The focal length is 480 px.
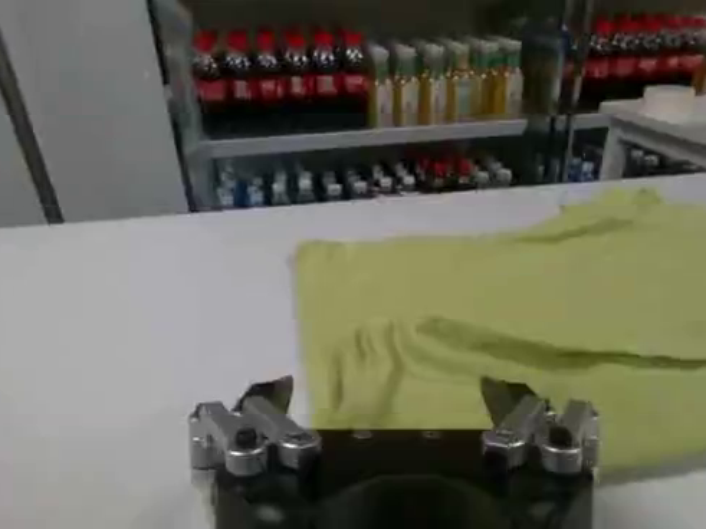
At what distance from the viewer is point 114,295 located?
1.339 feet

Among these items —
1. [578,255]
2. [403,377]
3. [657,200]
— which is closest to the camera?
[403,377]

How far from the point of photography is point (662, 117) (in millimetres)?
996

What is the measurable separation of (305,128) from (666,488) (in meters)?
1.146

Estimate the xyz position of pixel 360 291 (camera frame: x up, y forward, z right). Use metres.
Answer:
(-0.022, 0.397, 0.006)

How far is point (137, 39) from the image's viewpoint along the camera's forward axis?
1.589 meters

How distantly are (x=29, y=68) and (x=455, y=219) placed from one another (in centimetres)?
171.2

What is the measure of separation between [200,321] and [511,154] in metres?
1.278

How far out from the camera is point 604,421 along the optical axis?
25.5 cm

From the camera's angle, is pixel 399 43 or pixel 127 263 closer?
pixel 127 263

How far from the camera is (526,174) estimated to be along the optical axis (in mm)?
1363

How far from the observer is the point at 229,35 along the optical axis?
1255 millimetres

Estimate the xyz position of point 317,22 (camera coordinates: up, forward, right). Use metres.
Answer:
(0.731, 1.438, -0.108)

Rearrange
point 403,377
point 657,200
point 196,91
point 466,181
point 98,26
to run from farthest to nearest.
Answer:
1. point 98,26
2. point 466,181
3. point 196,91
4. point 657,200
5. point 403,377

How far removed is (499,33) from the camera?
1.401m

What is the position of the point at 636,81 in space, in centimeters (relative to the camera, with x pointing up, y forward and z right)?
(52.3, 133.9, 80.9)

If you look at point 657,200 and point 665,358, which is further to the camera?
point 657,200

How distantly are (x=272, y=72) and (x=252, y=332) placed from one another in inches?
39.04

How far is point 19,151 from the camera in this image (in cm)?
168.5

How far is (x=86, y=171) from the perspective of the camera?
5.766ft

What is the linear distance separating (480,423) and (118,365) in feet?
0.785

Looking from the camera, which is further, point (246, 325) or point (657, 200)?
point (657, 200)

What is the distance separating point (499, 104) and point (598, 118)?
276 millimetres
